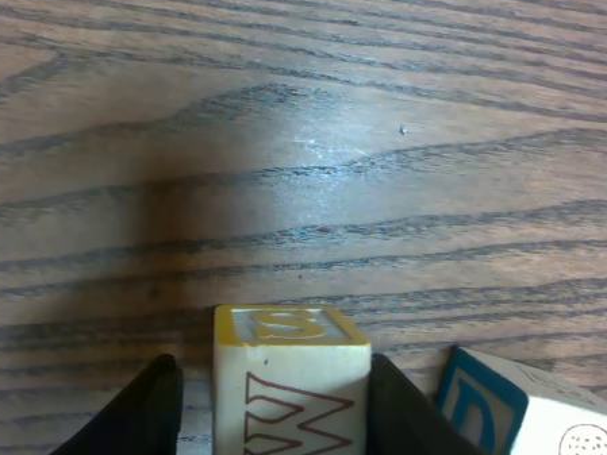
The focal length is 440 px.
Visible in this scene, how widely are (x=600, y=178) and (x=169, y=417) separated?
12.3 cm

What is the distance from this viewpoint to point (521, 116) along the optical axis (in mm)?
118

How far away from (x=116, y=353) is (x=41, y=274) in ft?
0.09

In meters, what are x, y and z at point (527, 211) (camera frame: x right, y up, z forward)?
(0.058, 0.004, 0.120)

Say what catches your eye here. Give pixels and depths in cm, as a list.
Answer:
- blue-faced block (513, 412): 9.3 cm

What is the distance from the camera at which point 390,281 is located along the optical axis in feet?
0.38

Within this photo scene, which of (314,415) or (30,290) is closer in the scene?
(314,415)

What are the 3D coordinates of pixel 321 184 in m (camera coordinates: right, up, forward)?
(0.004, 0.011, 0.110)

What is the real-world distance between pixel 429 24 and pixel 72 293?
0.361 feet

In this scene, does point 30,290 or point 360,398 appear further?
point 30,290

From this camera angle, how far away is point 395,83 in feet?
0.37

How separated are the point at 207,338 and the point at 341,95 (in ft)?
0.23

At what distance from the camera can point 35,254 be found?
3.89 inches

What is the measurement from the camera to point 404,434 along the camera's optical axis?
67 millimetres

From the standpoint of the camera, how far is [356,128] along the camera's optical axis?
0.11 metres

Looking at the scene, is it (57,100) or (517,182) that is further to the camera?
(517,182)

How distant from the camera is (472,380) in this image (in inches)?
4.25

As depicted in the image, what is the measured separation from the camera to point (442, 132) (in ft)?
0.38
